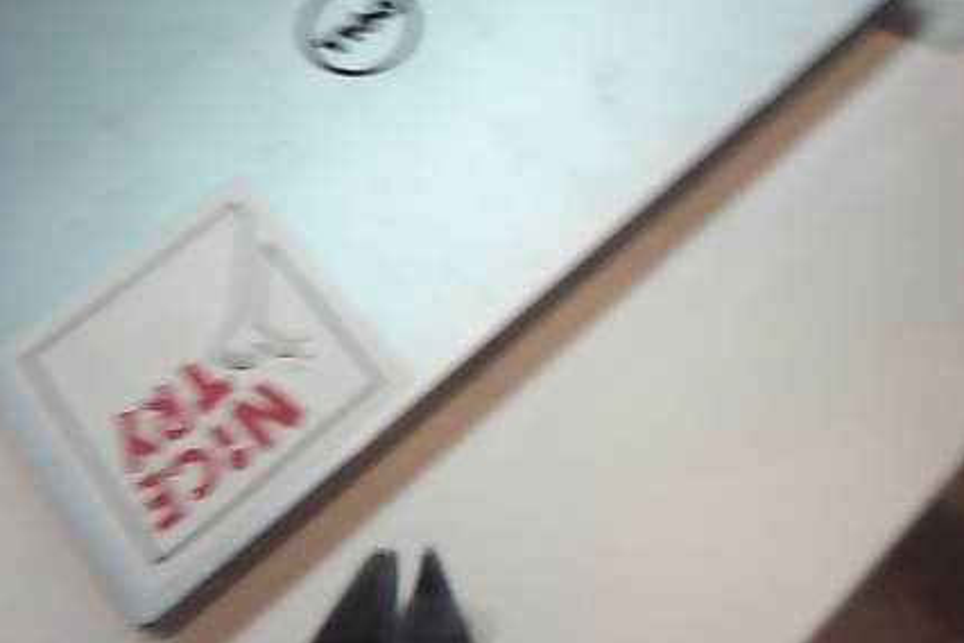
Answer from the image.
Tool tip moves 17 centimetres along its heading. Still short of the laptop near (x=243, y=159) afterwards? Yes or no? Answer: Yes
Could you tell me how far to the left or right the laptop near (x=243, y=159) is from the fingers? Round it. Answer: Just about 8 centimetres to the left.
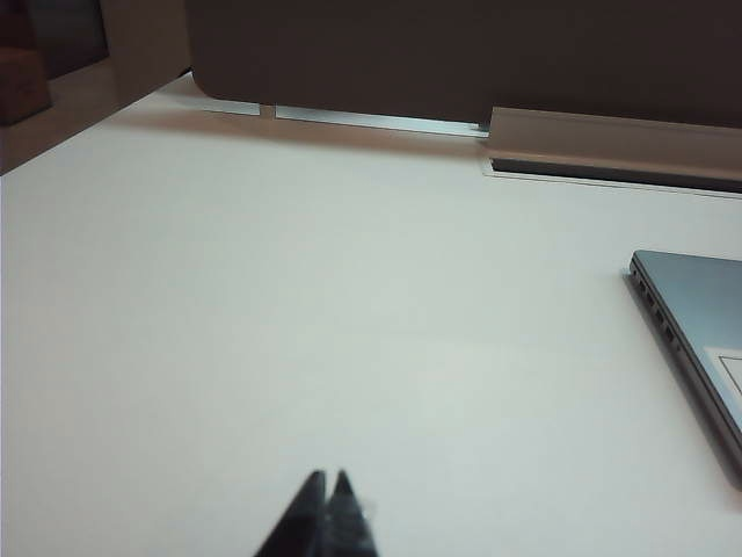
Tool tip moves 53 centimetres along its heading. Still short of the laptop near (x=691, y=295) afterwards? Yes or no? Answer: No
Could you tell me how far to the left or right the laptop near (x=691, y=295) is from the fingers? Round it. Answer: Just about 24 centimetres to the right.
